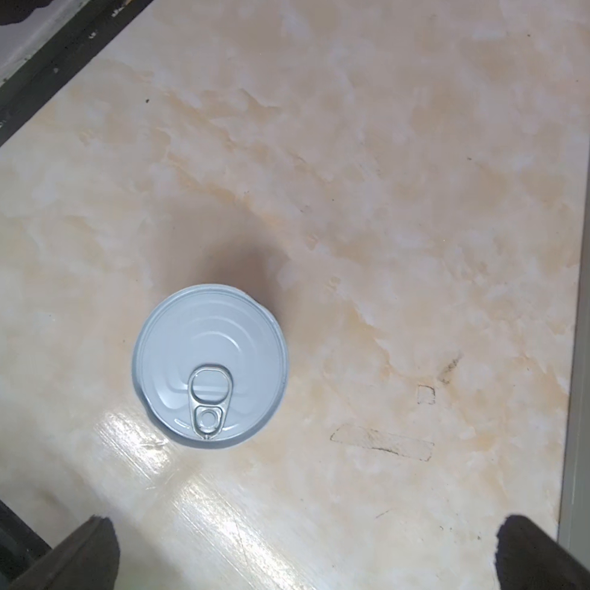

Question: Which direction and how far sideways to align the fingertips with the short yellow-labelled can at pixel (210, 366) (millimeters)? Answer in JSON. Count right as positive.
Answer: {"right_mm": -42}

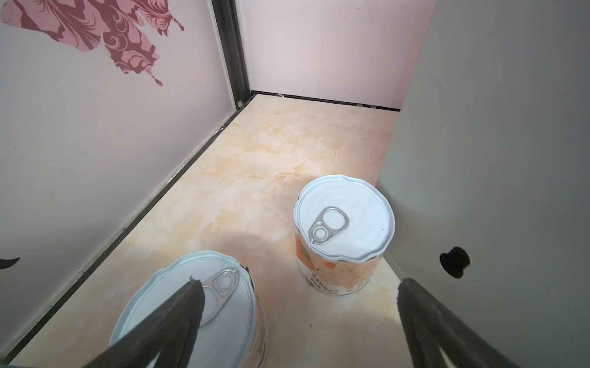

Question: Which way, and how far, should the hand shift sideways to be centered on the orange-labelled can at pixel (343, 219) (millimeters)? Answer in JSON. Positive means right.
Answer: {"right_mm": 36}

